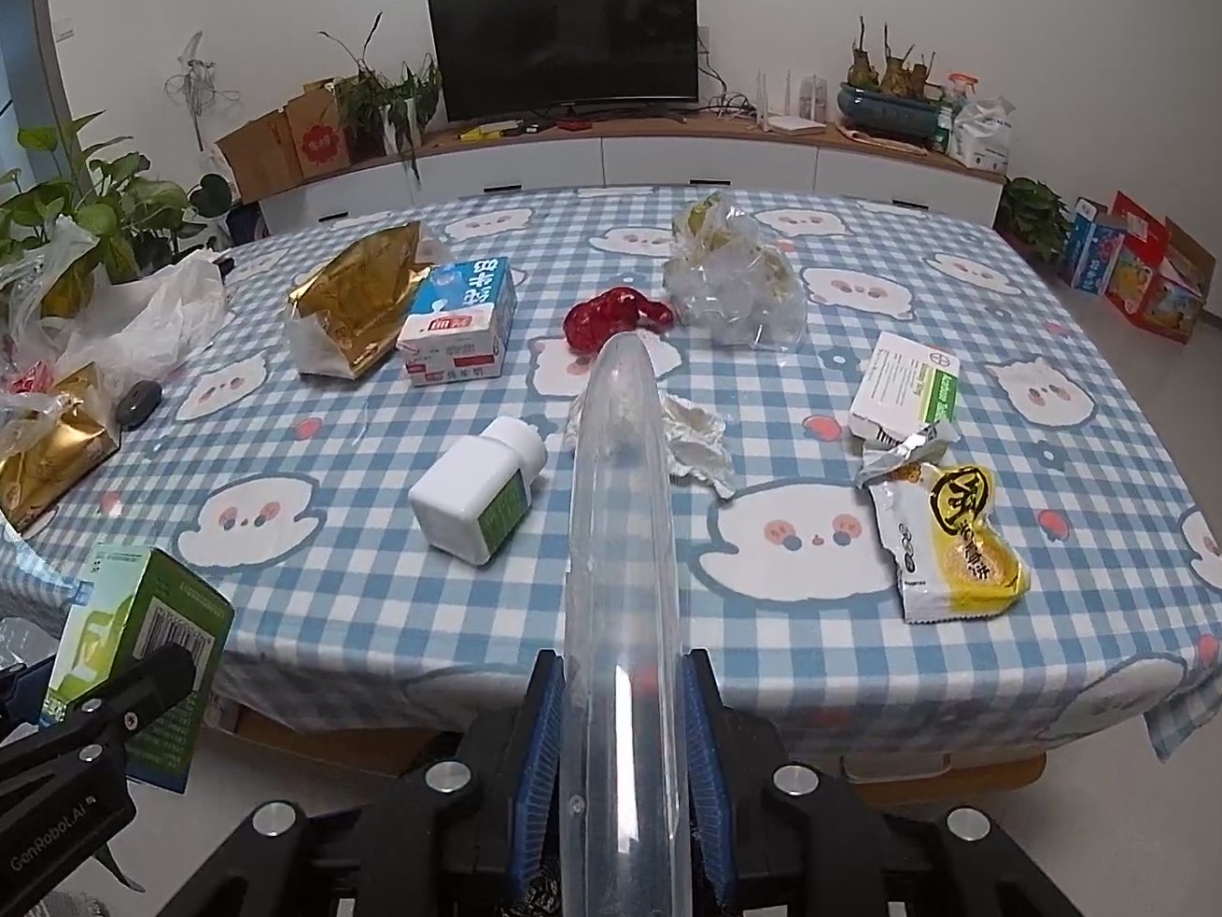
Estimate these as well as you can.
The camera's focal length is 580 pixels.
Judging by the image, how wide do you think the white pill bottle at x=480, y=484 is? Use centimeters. 5
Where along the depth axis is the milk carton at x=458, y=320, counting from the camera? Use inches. 14
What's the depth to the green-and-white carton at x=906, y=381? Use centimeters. 32
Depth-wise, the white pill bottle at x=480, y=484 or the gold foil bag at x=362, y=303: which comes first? white pill bottle
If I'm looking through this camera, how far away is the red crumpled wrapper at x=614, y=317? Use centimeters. 38
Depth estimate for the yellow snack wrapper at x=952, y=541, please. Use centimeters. 27
